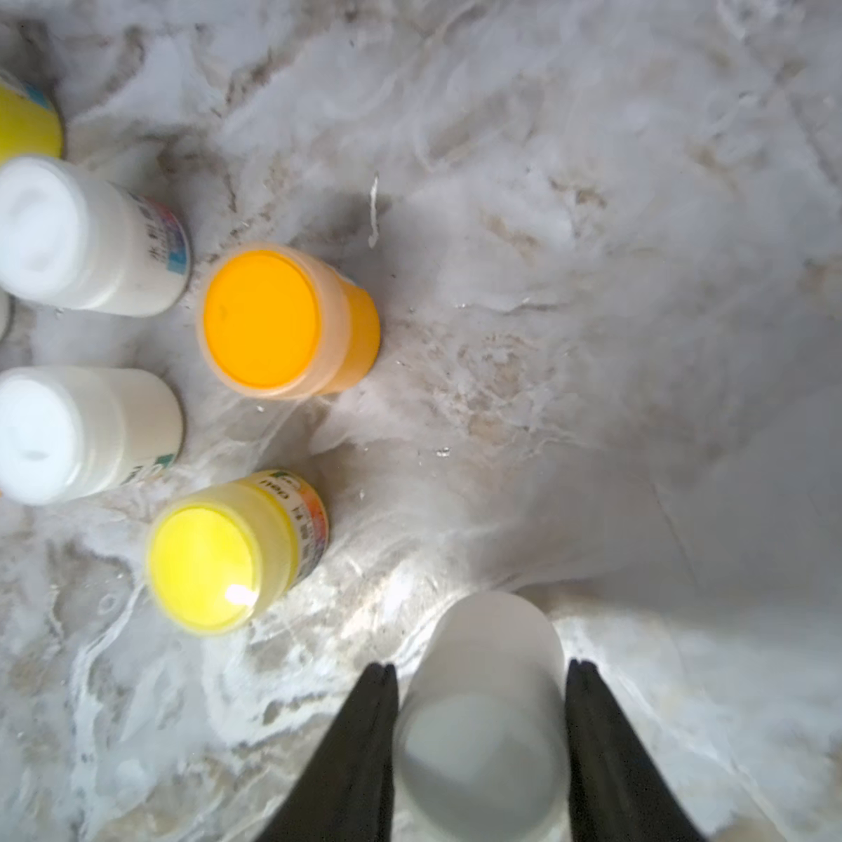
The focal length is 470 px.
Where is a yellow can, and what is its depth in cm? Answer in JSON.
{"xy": [236, 539], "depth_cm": 11.4}
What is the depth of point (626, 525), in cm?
13.2
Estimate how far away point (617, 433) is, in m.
0.130
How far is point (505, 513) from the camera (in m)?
0.137
